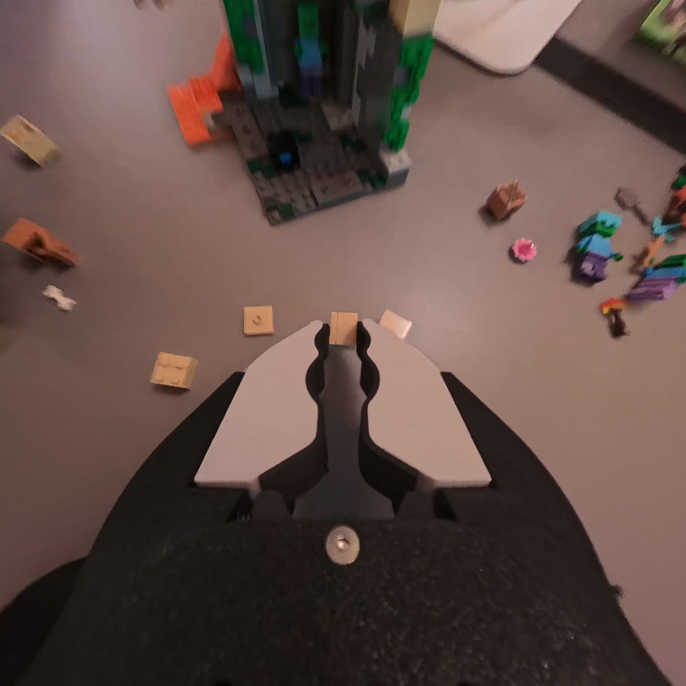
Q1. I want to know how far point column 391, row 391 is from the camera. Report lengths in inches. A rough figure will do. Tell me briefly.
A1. 3 inches.

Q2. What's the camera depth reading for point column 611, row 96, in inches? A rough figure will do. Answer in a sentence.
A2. That's 9 inches.

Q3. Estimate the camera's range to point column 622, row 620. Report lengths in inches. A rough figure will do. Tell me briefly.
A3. Close to 2 inches.

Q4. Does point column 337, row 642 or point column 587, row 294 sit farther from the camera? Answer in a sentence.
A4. Point column 587, row 294 is further.

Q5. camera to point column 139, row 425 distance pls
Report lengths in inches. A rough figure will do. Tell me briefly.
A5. 6 inches from the camera.

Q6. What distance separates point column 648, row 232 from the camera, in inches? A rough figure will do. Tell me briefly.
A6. Roughly 8 inches from the viewpoint.

